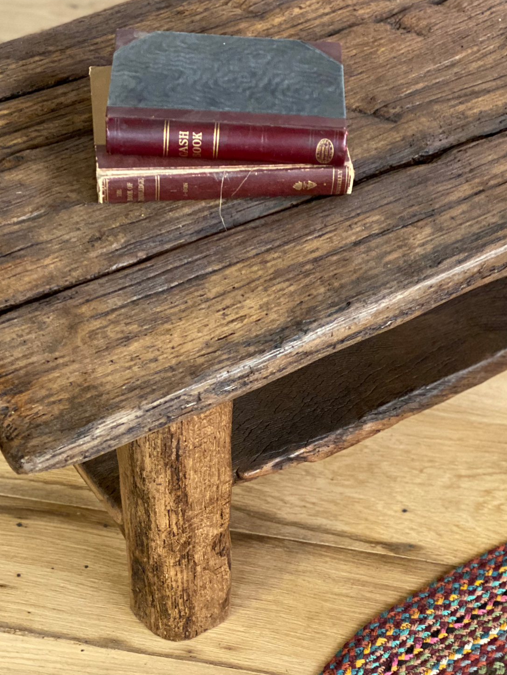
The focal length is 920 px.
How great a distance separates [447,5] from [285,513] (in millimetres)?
637

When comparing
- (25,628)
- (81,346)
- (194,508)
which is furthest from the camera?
(25,628)

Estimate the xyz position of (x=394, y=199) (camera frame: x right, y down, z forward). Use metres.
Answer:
(0.13, -0.13, 0.84)

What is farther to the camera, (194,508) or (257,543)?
(257,543)

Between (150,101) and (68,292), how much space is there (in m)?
0.18

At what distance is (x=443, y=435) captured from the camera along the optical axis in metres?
1.24

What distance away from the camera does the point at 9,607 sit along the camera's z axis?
106cm

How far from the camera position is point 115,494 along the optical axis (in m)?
0.96

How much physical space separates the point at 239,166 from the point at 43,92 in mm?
261

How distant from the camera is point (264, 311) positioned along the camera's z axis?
750 mm

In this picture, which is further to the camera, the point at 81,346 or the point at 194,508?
the point at 194,508

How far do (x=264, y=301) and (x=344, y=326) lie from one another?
0.07m

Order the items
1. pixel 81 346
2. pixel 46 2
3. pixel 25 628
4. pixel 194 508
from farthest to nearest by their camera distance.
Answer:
pixel 46 2 > pixel 25 628 > pixel 194 508 > pixel 81 346

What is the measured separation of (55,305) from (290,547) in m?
0.51

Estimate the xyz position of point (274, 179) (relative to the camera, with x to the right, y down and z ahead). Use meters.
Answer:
(0.02, -0.14, 0.81)

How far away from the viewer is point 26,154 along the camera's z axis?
88 cm

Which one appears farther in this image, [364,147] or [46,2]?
[46,2]

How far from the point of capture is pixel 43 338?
73 cm

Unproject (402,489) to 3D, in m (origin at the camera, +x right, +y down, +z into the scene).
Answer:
(0.19, 0.20, 1.18)

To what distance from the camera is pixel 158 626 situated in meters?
1.01

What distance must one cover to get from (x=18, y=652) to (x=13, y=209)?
50 cm

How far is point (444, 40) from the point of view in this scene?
100cm

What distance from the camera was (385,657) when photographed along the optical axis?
1.00 metres
